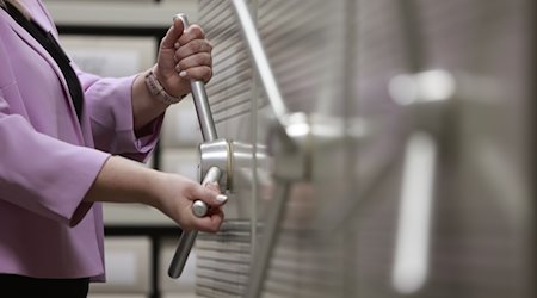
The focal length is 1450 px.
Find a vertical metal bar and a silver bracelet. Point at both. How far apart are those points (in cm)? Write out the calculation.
Vertical metal bar: pixel (201, 101), depth ≈ 293.6 cm
Silver bracelet: pixel (159, 89), depth ≈ 335.2 cm
Offset in the image plane ≈ 12.3 cm
Depth offset = 335.2 - 293.6 = 41.6 cm
Total distance = sqrt(offset in the image plane^2 + depth offset^2) = sqrt(12.3^2 + 41.6^2) = 43.4 cm
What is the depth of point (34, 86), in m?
3.024
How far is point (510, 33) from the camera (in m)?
1.833
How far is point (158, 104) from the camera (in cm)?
339.9
